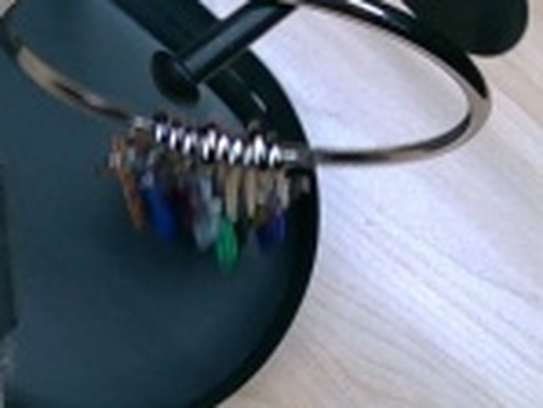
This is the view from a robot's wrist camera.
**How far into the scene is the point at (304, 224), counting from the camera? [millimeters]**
around 297 mm

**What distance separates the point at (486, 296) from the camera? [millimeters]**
around 317 mm

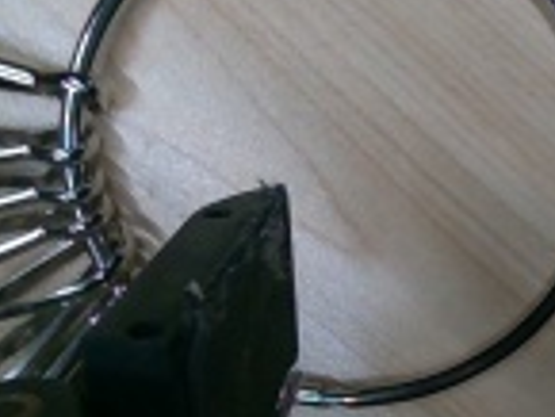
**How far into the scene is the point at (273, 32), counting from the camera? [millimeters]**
around 142 mm

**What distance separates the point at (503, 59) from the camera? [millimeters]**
around 132 mm

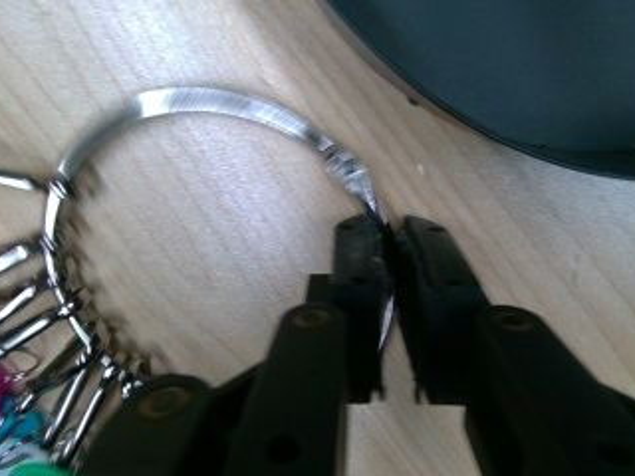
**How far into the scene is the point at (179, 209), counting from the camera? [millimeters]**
around 112 mm

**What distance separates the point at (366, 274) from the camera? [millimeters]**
around 76 mm

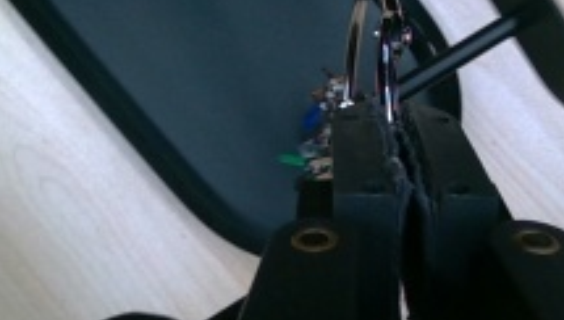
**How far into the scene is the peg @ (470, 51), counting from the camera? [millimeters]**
around 120 mm

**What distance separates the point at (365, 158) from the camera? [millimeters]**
around 90 mm

